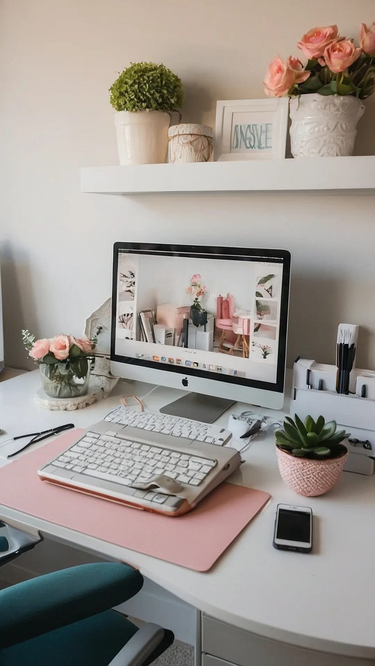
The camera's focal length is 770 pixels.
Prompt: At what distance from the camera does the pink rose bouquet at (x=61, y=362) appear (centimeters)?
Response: 217.2 centimeters

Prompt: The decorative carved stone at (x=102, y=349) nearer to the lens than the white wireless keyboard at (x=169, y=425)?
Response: no

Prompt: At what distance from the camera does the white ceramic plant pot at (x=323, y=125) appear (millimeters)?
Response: 1875 millimeters

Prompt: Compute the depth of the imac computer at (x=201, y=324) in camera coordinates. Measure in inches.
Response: 81.9 inches

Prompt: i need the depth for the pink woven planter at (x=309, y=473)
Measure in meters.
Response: 1.673 meters

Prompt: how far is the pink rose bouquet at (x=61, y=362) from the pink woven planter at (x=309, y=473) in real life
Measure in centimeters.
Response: 82.9 centimeters

